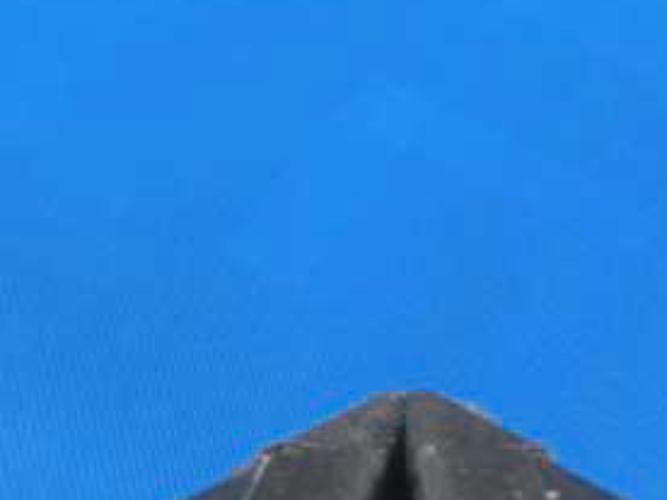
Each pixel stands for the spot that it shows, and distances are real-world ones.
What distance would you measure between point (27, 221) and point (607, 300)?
0.118 metres

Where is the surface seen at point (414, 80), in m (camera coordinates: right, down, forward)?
(0.019, -0.038, 0.362)

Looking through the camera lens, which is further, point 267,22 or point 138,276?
point 267,22

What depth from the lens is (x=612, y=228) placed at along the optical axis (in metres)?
0.339

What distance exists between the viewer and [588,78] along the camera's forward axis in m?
0.375

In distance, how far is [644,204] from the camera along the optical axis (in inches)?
13.65

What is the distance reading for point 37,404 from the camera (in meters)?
0.280

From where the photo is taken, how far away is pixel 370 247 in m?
0.322

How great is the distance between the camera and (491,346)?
30.9cm

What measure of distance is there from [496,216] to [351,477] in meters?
0.212

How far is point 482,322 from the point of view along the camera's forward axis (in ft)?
1.026

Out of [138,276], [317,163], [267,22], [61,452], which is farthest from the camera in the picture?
[267,22]

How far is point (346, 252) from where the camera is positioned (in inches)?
12.59

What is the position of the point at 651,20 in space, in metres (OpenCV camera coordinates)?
(0.079, -0.057, 0.395)

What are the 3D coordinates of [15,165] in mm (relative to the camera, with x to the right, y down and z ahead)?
(-64, -17, 321)

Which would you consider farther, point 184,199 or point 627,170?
point 627,170

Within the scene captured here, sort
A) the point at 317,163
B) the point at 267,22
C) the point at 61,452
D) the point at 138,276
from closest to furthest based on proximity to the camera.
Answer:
the point at 61,452
the point at 138,276
the point at 317,163
the point at 267,22

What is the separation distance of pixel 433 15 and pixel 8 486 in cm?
16.9

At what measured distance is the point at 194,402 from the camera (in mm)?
286

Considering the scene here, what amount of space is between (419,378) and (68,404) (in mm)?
66

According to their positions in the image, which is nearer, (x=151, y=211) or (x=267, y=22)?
(x=151, y=211)

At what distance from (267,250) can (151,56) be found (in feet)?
0.200

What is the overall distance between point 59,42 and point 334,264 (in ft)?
0.273
